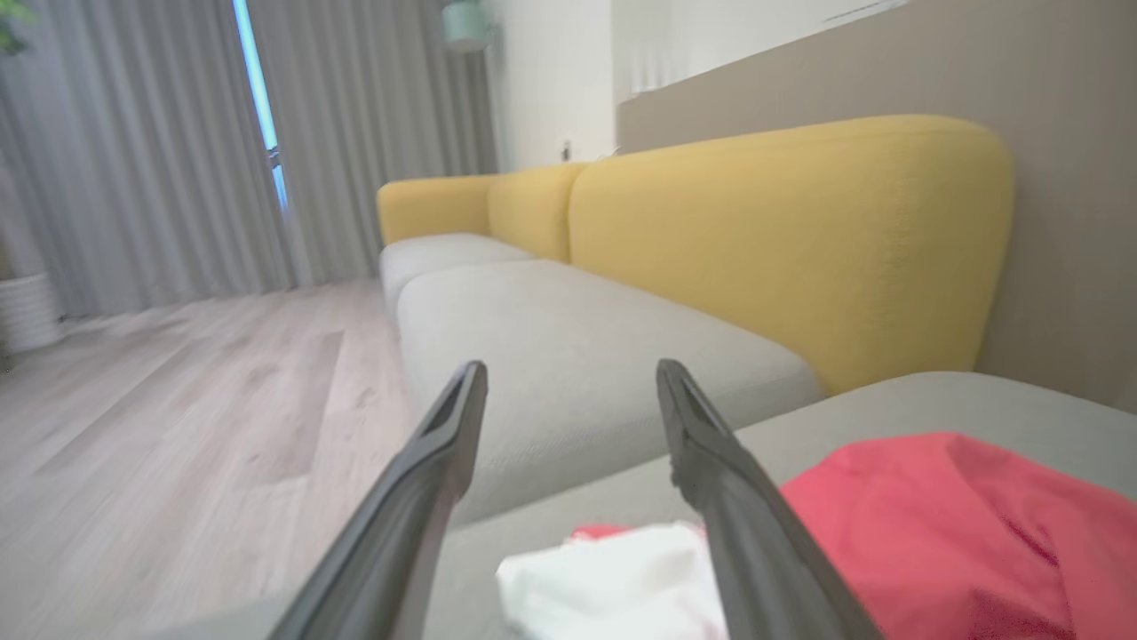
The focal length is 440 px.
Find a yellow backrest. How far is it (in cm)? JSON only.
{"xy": [819, 232], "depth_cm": 66.0}
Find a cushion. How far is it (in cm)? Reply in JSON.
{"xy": [570, 334], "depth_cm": 70.9}
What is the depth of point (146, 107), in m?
2.431
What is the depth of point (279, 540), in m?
0.807
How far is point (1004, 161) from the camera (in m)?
0.610
